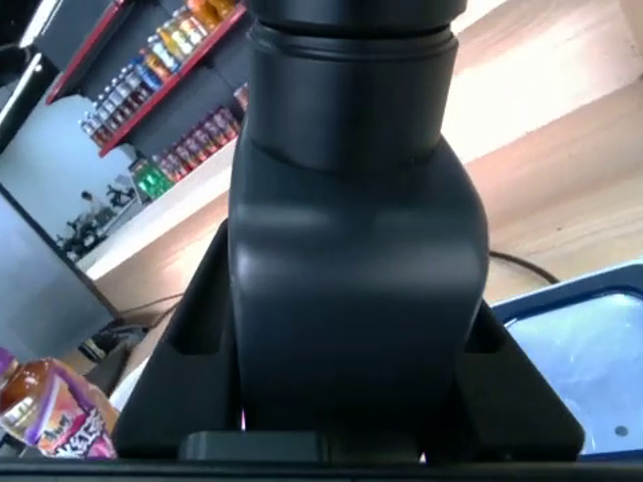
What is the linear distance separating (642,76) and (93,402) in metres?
0.560

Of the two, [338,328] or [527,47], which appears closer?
[338,328]

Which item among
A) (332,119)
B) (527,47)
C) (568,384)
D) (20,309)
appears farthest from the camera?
(20,309)

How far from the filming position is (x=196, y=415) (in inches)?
2.70

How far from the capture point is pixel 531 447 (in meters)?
0.068

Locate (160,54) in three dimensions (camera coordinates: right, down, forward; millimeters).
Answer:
(-682, -791, 1809)

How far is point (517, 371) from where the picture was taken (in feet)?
0.269

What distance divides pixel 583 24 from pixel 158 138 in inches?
77.49

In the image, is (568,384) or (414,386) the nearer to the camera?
(414,386)

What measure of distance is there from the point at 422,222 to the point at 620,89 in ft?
1.530

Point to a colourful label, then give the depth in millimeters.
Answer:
[51,400], 324 millimeters

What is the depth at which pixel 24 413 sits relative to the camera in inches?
12.48

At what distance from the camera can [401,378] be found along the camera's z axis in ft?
0.243

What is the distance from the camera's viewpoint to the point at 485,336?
93mm

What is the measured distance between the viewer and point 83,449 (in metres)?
0.339

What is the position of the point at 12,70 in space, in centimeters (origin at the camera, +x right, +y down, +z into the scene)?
(-257.4, -142.8, 347.4)

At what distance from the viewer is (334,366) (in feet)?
0.236
